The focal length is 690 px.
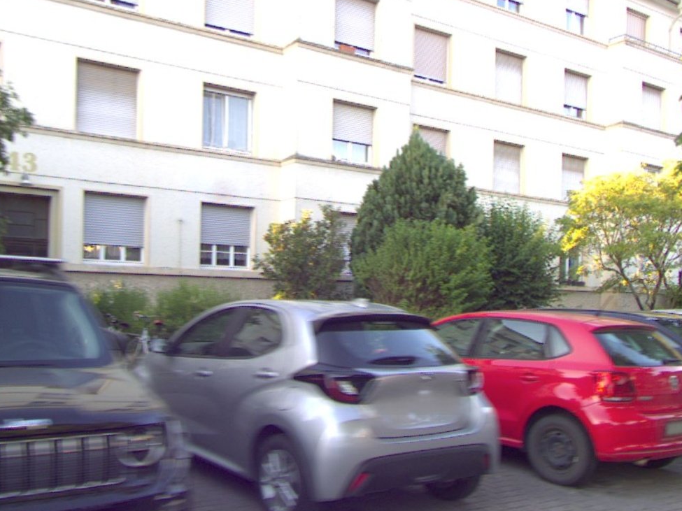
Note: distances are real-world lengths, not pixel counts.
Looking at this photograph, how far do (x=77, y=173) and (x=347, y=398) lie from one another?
13278 millimetres

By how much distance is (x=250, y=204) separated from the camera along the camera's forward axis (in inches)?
739

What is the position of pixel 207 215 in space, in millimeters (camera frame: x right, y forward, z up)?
(-3554, 18094, 1024)

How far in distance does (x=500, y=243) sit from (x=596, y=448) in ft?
36.4

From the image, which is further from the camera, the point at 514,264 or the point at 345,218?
the point at 345,218

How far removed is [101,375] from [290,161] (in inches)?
617

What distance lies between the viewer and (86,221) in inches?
634

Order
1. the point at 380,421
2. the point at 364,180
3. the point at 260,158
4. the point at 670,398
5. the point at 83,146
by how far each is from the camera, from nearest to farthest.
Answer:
1. the point at 380,421
2. the point at 670,398
3. the point at 83,146
4. the point at 260,158
5. the point at 364,180

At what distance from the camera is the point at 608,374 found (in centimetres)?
595

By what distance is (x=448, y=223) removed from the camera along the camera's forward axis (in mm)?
15742

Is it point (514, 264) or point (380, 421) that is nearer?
point (380, 421)

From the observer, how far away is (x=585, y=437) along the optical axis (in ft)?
19.4

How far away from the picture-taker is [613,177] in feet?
73.5

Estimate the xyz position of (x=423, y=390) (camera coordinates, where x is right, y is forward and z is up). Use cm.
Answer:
(55, 474, -89)

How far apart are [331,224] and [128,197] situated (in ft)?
16.9

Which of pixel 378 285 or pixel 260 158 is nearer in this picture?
pixel 378 285

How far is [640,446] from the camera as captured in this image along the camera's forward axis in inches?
235

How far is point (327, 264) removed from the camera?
18.8 m

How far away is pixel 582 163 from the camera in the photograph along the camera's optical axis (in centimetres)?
2780

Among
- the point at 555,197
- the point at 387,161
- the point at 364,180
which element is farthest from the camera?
the point at 555,197

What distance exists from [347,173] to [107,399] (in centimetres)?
1704

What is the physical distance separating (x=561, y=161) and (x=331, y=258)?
1416cm

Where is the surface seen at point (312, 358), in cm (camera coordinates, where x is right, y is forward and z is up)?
(-20, 465, -67)
